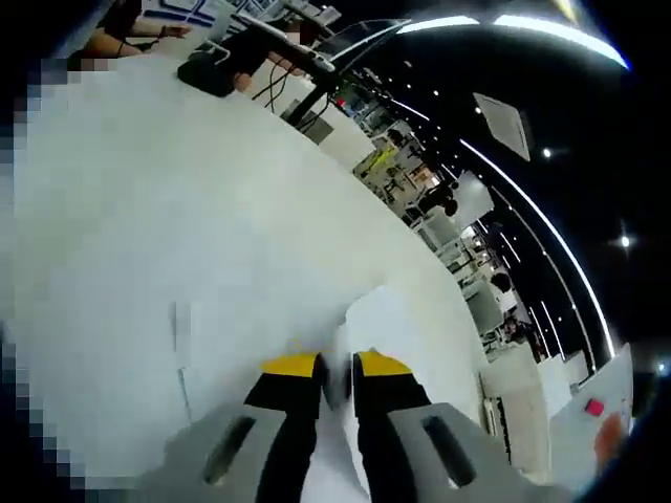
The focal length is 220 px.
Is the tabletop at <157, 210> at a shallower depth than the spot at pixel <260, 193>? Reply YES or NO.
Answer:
YES
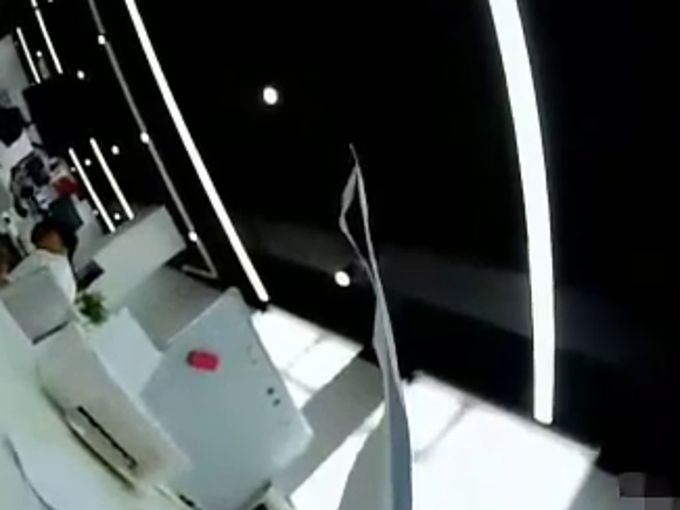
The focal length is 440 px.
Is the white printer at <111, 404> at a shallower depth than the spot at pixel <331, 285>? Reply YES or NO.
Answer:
YES
